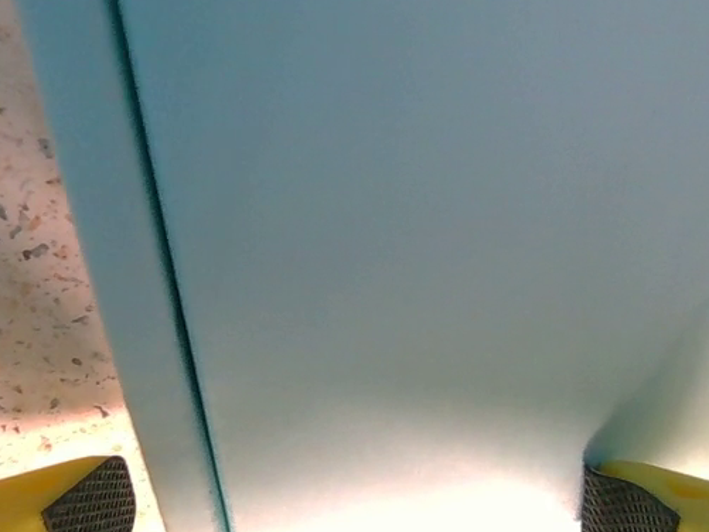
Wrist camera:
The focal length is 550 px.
How far is it from pixel (661, 41) over to the pale blue folded paper box @ (463, 228)? about 3.2cm
So how far away from us is the pale blue folded paper box @ (463, 228) in this picture? about 6.8cm
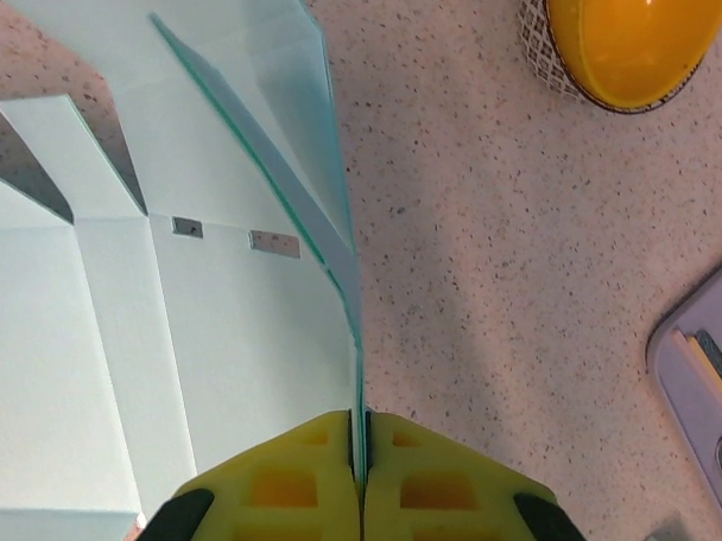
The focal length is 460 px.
How far is it from pixel (638, 97) over to the orange bowl @ (622, 42)? about 3.7cm
So how far away from us is pixel (546, 356) in this picture? about 33.8cm
